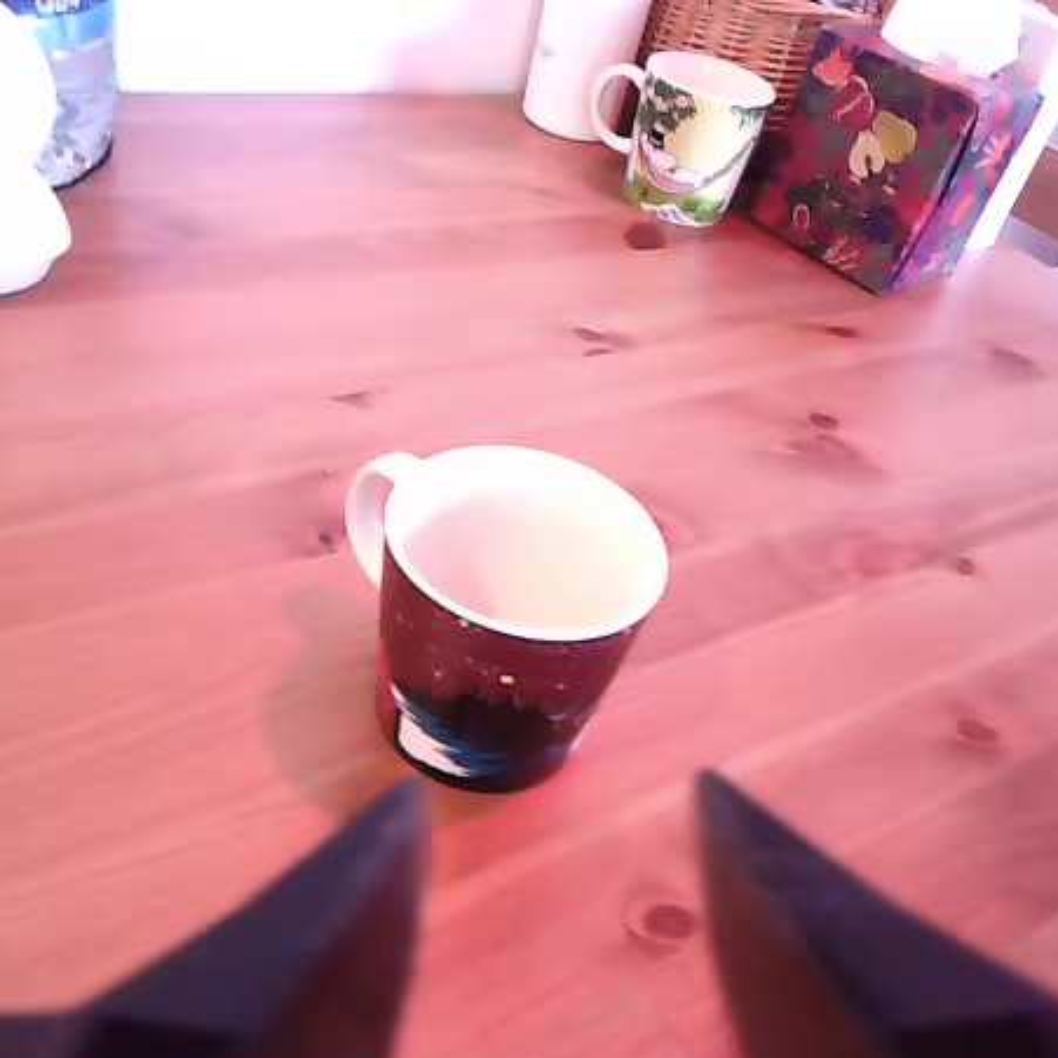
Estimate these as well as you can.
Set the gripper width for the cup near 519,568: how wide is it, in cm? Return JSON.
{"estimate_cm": 7.9}
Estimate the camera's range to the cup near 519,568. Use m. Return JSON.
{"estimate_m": 0.344}
